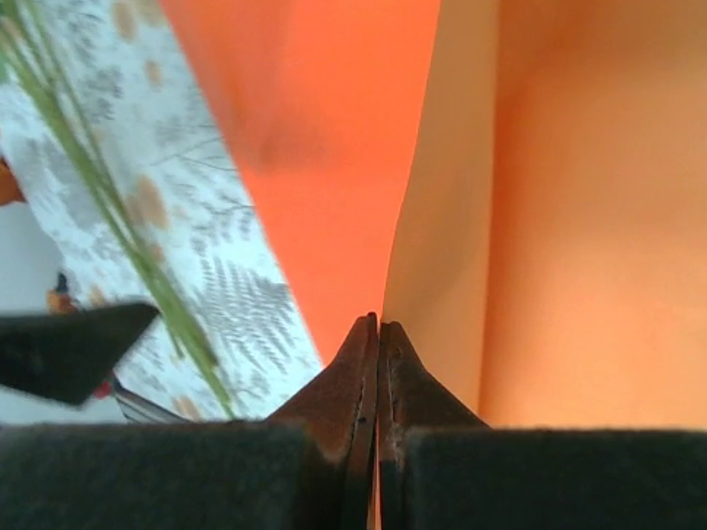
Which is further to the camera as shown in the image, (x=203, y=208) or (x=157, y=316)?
(x=203, y=208)

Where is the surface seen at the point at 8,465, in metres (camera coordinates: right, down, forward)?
(-0.020, 0.012, 0.034)

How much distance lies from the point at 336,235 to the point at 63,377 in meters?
0.15

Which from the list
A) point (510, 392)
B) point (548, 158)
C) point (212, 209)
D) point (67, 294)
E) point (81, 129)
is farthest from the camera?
point (67, 294)

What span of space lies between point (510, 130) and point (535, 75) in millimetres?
22

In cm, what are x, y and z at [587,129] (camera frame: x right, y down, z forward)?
(7.7, -4.4, 18.2)

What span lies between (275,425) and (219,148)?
0.33 meters

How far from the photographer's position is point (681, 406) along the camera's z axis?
0.20m

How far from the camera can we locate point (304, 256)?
0.34 m

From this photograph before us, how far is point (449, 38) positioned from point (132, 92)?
0.941ft

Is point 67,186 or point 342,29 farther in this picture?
point 67,186

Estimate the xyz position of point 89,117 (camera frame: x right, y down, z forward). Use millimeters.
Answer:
(-212, -119, 473)

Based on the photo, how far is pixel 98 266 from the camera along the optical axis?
0.64m

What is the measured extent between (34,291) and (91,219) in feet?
0.95

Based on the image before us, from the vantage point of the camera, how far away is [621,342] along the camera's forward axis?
20.9 cm

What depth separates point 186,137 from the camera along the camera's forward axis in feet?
1.23

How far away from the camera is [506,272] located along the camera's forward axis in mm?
233

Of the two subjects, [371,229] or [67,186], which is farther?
[67,186]

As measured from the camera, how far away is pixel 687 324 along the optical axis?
18.7 centimetres

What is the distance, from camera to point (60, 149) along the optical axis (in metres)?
0.56

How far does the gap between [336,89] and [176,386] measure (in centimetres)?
46.9

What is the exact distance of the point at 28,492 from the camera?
33 millimetres

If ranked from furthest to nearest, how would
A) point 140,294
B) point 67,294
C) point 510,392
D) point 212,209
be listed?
point 67,294, point 140,294, point 212,209, point 510,392
